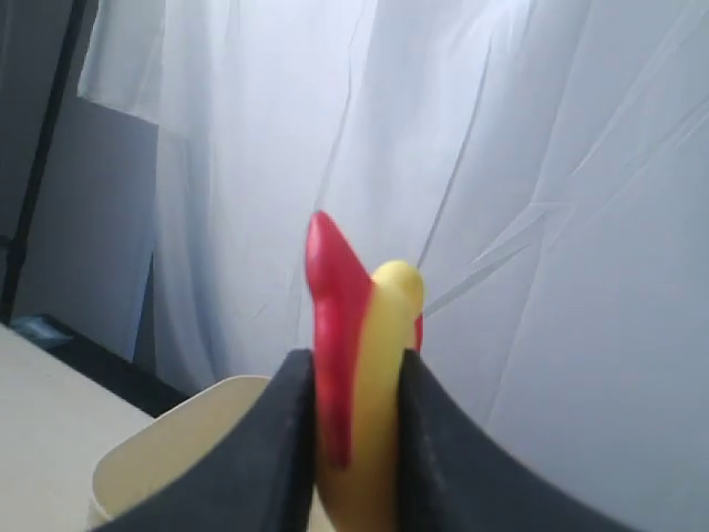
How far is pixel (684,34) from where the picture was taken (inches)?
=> Around 21.6 inches.
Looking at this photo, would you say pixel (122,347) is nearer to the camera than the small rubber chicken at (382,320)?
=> No.
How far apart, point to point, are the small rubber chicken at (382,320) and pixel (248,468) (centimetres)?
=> Around 4.0 centimetres.
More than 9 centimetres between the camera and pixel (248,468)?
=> No.
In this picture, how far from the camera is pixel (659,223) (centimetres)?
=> Around 56.8 centimetres.
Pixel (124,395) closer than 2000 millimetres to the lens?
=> Yes.
